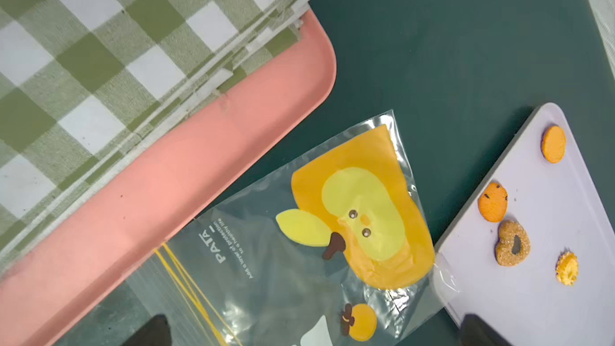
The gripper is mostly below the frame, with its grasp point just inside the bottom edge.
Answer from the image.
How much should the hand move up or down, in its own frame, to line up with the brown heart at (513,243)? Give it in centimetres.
13.7 cm down
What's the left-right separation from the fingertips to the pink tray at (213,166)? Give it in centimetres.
6.8 cm left
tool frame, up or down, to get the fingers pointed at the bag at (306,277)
down
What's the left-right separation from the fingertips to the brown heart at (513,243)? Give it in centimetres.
22.5 cm right
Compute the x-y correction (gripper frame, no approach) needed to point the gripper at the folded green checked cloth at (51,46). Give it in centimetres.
13.7 cm left and 6.9 cm up
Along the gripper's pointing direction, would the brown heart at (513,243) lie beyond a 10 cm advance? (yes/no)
yes
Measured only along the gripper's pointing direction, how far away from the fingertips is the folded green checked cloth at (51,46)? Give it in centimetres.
10.4 cm
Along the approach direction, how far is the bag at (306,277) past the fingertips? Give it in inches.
4.5 in
